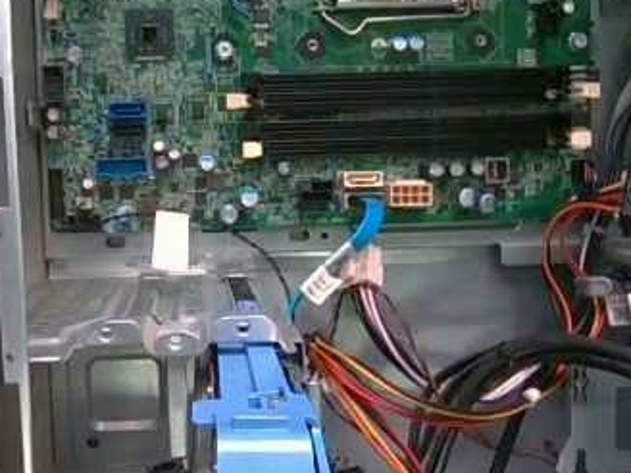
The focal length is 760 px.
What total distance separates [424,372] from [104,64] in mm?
190

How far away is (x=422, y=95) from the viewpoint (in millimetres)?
341

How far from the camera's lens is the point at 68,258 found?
334 mm

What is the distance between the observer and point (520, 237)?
0.367m

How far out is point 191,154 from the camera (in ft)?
1.085

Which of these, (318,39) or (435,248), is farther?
(435,248)

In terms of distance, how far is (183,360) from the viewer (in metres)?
0.202

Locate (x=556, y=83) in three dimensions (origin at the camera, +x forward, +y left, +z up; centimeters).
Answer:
(34.8, -10.4, 6.7)

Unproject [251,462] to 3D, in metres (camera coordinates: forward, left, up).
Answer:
(0.129, 0.011, -0.038)

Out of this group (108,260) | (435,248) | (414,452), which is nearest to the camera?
(414,452)

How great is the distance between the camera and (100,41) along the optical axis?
12.61 inches

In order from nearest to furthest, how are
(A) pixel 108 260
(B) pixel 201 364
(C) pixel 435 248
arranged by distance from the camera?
(B) pixel 201 364 < (A) pixel 108 260 < (C) pixel 435 248

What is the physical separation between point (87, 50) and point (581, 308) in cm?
24.3

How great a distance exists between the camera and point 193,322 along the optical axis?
219 mm

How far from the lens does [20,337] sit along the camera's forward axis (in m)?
0.183

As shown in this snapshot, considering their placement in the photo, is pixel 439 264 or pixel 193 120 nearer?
pixel 193 120

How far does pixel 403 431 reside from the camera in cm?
32.2

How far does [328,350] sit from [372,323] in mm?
25

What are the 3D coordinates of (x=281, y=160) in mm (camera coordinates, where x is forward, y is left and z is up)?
(337, 15, 34)

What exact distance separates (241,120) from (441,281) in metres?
0.121

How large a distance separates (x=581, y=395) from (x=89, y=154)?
0.746 ft

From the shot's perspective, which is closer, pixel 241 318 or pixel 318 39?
pixel 241 318

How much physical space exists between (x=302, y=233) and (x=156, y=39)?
0.109 metres
